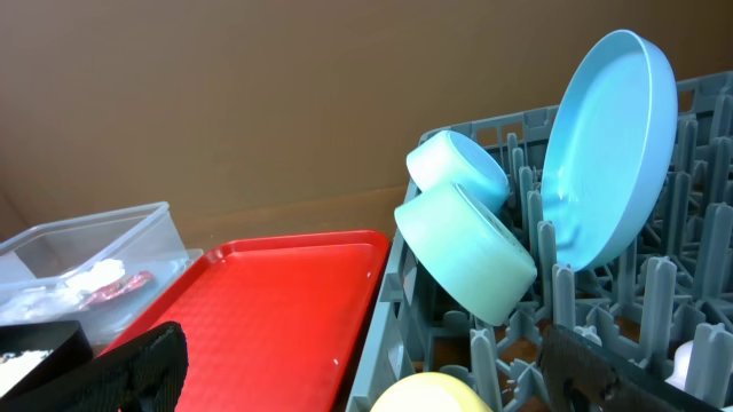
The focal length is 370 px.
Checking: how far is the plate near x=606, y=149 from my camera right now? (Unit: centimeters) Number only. 30.6
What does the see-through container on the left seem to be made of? Clear plastic
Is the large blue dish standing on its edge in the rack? Yes, it is
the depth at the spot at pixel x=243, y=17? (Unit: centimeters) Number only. 56.1
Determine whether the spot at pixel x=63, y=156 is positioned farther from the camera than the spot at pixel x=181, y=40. yes
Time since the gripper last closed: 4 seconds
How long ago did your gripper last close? 4 seconds ago
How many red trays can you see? One
